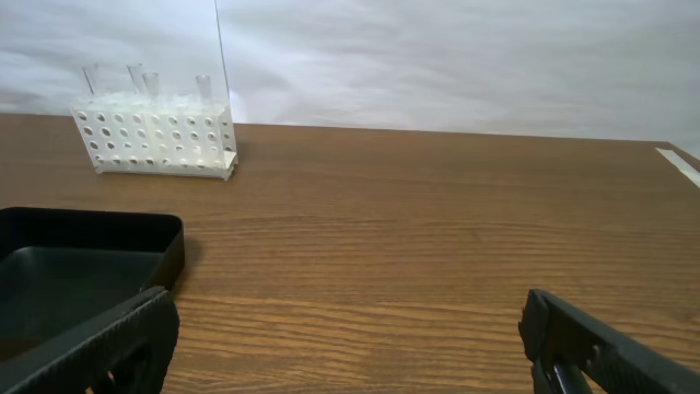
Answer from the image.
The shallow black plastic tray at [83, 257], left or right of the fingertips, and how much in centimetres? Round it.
left: 26
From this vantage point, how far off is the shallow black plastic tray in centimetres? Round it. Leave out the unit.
34
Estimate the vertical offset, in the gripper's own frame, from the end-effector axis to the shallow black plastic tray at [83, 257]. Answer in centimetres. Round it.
down: 14
